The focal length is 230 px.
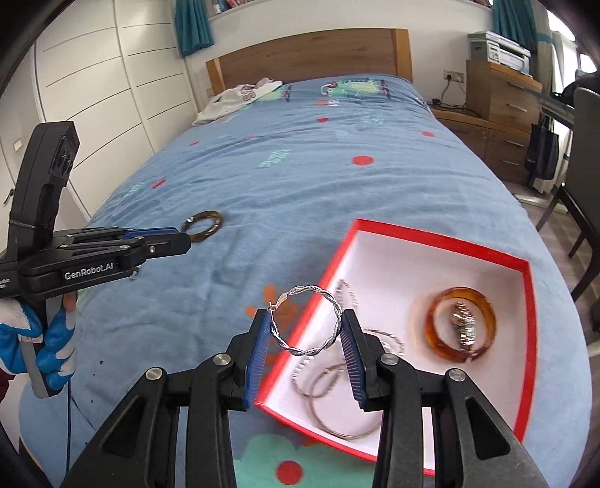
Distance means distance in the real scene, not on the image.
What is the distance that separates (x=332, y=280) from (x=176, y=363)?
0.610 feet

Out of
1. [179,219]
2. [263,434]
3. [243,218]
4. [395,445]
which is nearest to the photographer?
[395,445]

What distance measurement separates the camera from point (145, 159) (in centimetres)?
124.3

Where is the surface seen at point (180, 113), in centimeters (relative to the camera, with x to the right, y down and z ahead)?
(-106.8, -121.5, 148.3)

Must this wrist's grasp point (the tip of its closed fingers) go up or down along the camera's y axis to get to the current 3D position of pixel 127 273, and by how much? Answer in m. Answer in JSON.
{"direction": "up", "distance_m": 0.027}

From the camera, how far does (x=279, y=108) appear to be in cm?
98.1

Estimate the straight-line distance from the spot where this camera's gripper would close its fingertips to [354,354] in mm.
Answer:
47

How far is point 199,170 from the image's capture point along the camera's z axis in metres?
0.537

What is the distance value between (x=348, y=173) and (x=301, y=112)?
62.6cm

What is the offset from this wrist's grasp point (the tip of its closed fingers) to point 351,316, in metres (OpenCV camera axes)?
(0.021, -0.007, -0.021)

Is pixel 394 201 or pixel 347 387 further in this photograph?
pixel 394 201

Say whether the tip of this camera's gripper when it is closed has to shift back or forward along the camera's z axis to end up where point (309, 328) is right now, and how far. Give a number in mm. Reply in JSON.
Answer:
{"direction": "forward", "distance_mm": 63}

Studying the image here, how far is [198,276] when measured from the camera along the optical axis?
0.901ft

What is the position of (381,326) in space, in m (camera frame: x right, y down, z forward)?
(0.070, 0.064, 0.197)

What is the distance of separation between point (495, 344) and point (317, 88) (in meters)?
1.406

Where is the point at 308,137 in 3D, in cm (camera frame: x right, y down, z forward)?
(0.8, -32.6, 57.5)

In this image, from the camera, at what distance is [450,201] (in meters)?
0.291

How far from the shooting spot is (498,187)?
1.066ft

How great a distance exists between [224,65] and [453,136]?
5.875 feet

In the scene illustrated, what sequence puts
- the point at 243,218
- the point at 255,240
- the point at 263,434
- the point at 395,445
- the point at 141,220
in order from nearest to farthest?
1. the point at 395,445
2. the point at 263,434
3. the point at 255,240
4. the point at 243,218
5. the point at 141,220

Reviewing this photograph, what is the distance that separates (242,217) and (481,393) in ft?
1.129

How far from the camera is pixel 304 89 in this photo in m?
1.100

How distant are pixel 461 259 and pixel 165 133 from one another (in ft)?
6.481

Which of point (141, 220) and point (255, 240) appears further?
point (141, 220)

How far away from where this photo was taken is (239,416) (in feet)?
0.526

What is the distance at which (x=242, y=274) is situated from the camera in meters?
0.261

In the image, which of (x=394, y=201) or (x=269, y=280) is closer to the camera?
(x=269, y=280)
